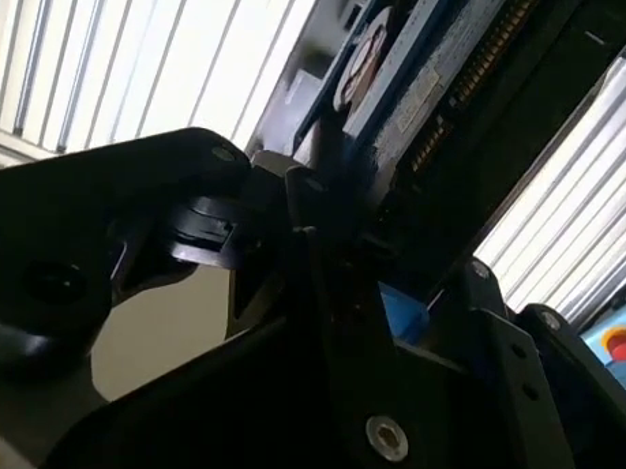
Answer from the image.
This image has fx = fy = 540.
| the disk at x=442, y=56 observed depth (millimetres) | 116 |
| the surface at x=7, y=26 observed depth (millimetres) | 466 |
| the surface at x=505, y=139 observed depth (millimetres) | 103 |
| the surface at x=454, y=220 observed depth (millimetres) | 110 |
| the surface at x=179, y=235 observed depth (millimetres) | 107 |
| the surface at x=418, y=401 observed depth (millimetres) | 85 |
